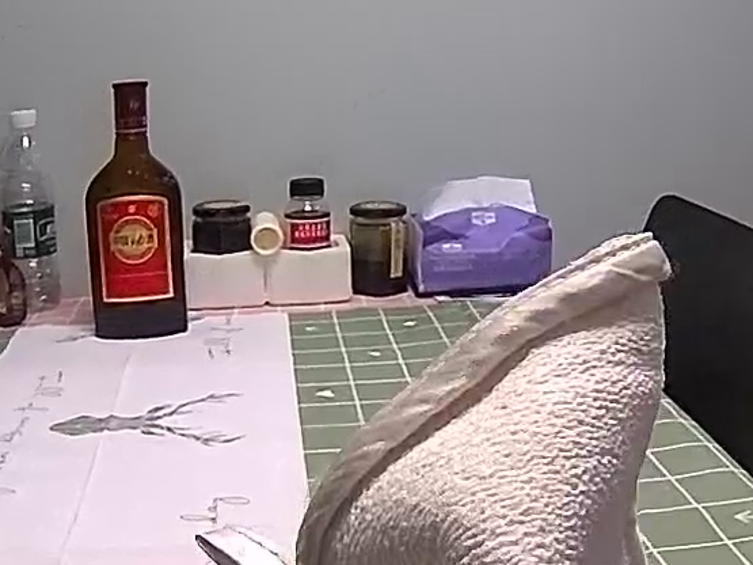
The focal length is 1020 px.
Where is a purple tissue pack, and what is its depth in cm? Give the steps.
Position in the image: (479, 234)
Opposite edges: (415, 239), (551, 233)
Apparent span = √((551 - 415)² + (239 - 233)²) = 136 px
Real span ≈ 15.1 cm
Distance = focal length · real span / apparent span = 1020 · 15.1 / 136 = 113.2 cm
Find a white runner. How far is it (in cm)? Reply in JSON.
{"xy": [42, 541], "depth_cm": 57.1}
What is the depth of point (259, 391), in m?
0.826
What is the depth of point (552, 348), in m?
0.174
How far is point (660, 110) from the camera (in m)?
1.195
